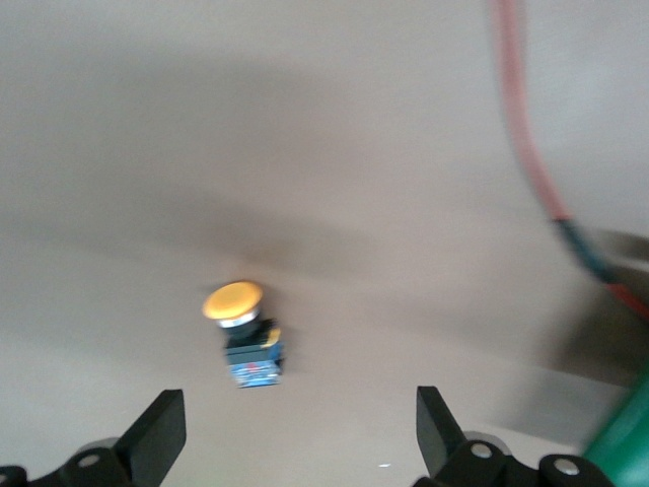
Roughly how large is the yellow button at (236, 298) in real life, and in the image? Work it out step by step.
Real size: about 4.5 cm
Edge pixels: (204, 313), (261, 288)
Size in pixels = sqrt((261 - 204)^2 + (313 - 288)^2) = 62 px
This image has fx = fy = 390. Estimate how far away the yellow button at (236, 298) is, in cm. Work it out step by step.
Distance from the camera = focal length * real size / size in pixels = 390 * 4.5 / 62 = 28.3 cm
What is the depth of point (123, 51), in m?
0.235
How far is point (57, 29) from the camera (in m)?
0.233
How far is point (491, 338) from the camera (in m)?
0.296
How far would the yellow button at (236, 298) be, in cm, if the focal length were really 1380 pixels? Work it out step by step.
Distance from the camera = focal length * real size / size in pixels = 1380 * 4.5 / 62 = 100.2 cm
